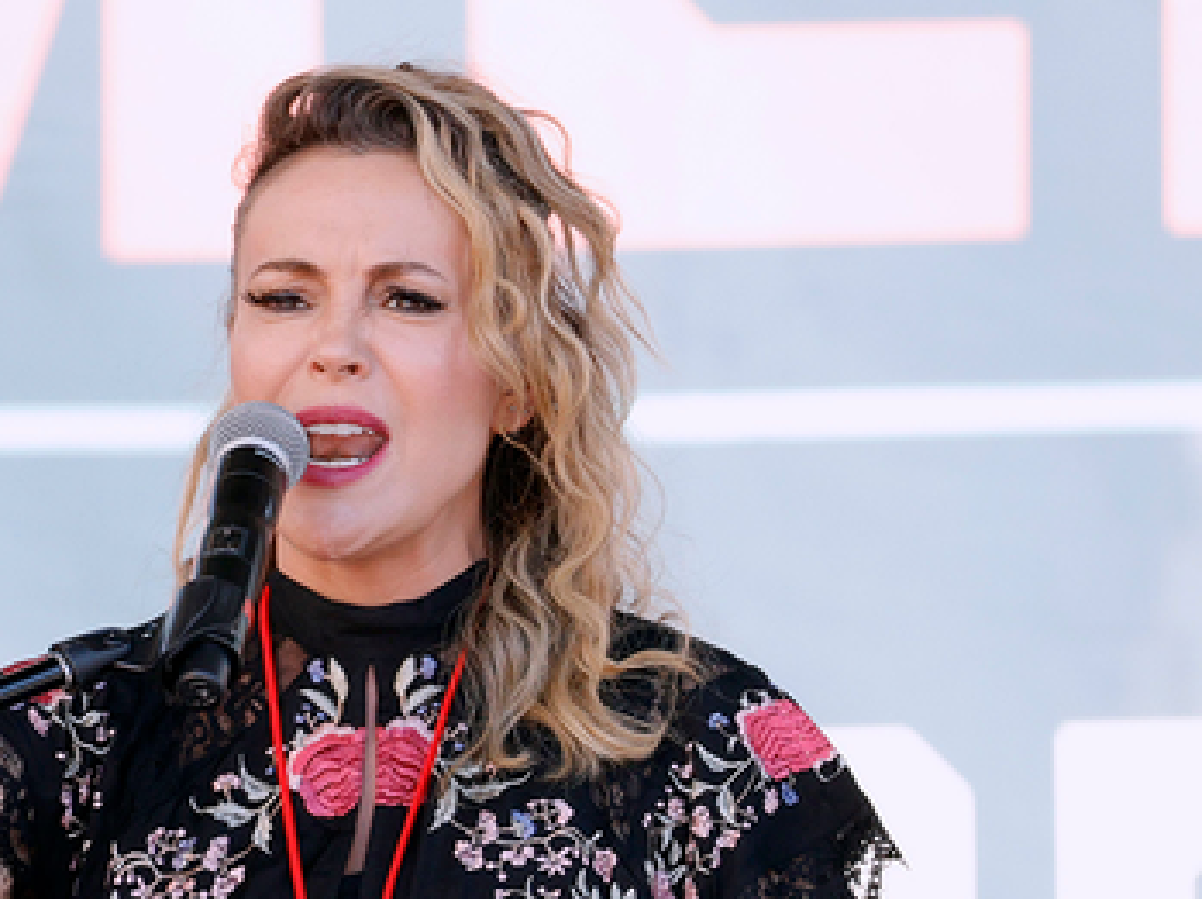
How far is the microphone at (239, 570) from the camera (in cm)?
543.1
